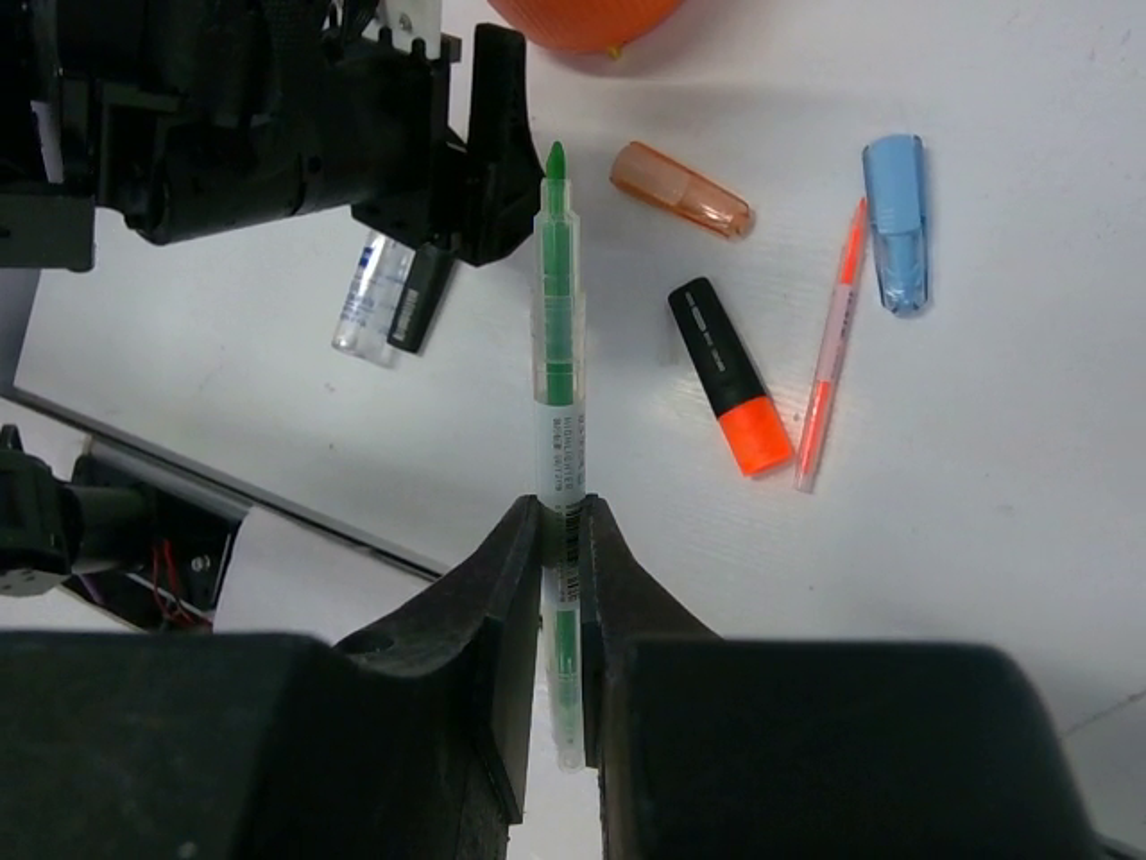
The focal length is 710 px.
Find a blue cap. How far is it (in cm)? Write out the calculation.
Location: (892, 160)
Opposite edges: (892, 137), (903, 314)
Apparent span = sqrt((903 - 892)**2 + (314 - 137)**2) = 177 px
True span ~ 8.4 cm
Depth = focal length * true span / apparent span = 710 * 8.4 / 177 = 33.7 cm
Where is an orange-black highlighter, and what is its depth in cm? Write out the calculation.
Location: (735, 386)
Opposite edges: (687, 285), (772, 469)
Apparent span = sqrt((772 - 687)**2 + (469 - 285)**2) = 203 px
True span ~ 10.5 cm
Depth = focal length * true span / apparent span = 710 * 10.5 / 203 = 36.7 cm
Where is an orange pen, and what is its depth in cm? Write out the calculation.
Location: (829, 362)
Opposite edges: (801, 489), (866, 200)
Apparent span = sqrt((866 - 801)**2 + (489 - 200)**2) = 296 px
True span ~ 14.4 cm
Depth = focal length * true span / apparent span = 710 * 14.4 / 296 = 34.5 cm
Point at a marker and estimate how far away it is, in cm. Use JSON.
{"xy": [559, 300], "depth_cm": 12.2}
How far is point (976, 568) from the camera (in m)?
0.310
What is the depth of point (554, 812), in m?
0.070
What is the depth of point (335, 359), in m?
0.480
